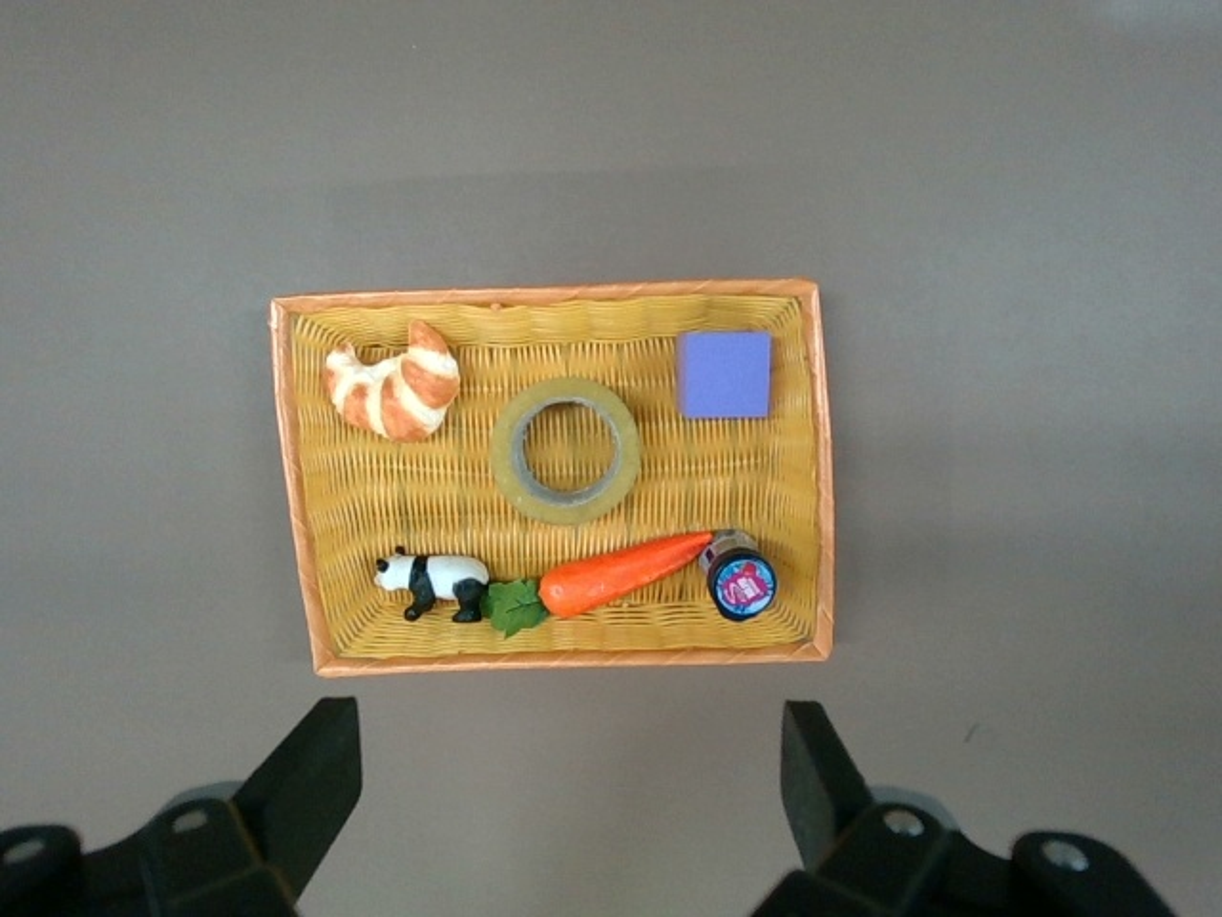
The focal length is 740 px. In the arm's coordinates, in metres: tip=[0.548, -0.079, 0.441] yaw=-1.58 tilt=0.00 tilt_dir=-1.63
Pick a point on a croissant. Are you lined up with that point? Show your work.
Croissant: pixel (396, 400)
Where the gripper would land: (602, 502)
Offset right in the picture ~ -0.150 m
Offset up in the picture ~ 0.081 m
Picture right, in the arm's axes = (cos(yaw), sin(yaw)) = (cos(-1.58), sin(-1.58)) = (-0.009, -1.000)
Picture up, in the arm's axes = (-sin(yaw), cos(yaw)) = (1.000, -0.009)
Move = offset right * picture right + offset up * picture up = -0.150 * (-0.009, -1.000) + 0.081 * (1.000, -0.009) = (0.082, 0.149) m
Goal = tip + move = (0.548, -0.079) + (0.082, 0.149) = (0.630, 0.070) m
Length of the move = sqrt(0.082**2 + 0.149**2) = 0.170 m
Lined up (within 0.02 m)? 0.170 >= 0.02, so no
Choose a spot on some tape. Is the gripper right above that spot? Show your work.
Tape: pixel (562, 507)
Where the gripper would land: (602, 502)
Offset right in the picture ~ -0.030 m
Offset up in the picture ~ -0.002 m
Picture right, in the arm's axes = (cos(yaw), sin(yaw)) = (cos(-1.58), sin(-1.58)) = (-0.009, -1.000)
Picture up, in the arm's axes = (-sin(yaw), cos(yaw)) = (1.000, -0.009)
Move = offset right * picture right + offset up * picture up = -0.030 * (-0.009, -1.000) + (-0.002) * (1.000, -0.009) = (-0.002, 0.030) m
Goal = tip + move = (0.548, -0.079) + (-0.002, 0.030) = (0.546, -0.049) m
Length of the move = sqrt((-0.002)**2 + 0.030**2) = 0.030 m
Lined up (within 0.02 m)? 0.030 >= 0.02, so no
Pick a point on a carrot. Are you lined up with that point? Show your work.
Carrot: pixel (587, 583)
Where the gripper would land: (602, 502)
Offset right in the picture ~ -0.013 m
Offset up in the picture ~ -0.065 m
Picture right, in the arm's axes = (cos(yaw), sin(yaw)) = (cos(-1.58), sin(-1.58)) = (-0.009, -1.000)
Picture up, in the arm's axes = (-sin(yaw), cos(yaw)) = (1.000, -0.009)
Move = offset right * picture right + offset up * picture up = -0.013 * (-0.009, -1.000) + (-0.065) * (1.000, -0.009) = (-0.065, 0.014) m
Goal = tip + move = (0.548, -0.079) + (-0.065, 0.014) = (0.483, -0.065) m
Length of the move = sqrt((-0.065)**2 + 0.014**2) = 0.066 m
Lined up (within 0.02 m)? 0.066 >= 0.02, so no
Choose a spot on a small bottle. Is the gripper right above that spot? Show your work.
Small bottle: pixel (736, 568)
Where the gripper would land: (602, 502)
Offset right in the picture ~ 0.094 m
Offset up in the picture ~ -0.043 m
Picture right, in the arm's axes = (cos(yaw), sin(yaw)) = (cos(-1.58), sin(-1.58)) = (-0.009, -1.000)
Picture up, in the arm's axes = (-sin(yaw), cos(yaw)) = (1.000, -0.009)
Move = offset right * picture right + offset up * picture up = 0.094 * (-0.009, -1.000) + (-0.043) * (1.000, -0.009) = (-0.044, -0.094) m
Goal = tip + move = (0.548, -0.079) + (-0.044, -0.094) = (0.504, -0.173) m
Length of the move = sqrt((-0.044)**2 + (-0.094)**2) = 0.104 m
Lined up (within 0.02 m)? 0.104 >= 0.02, so no
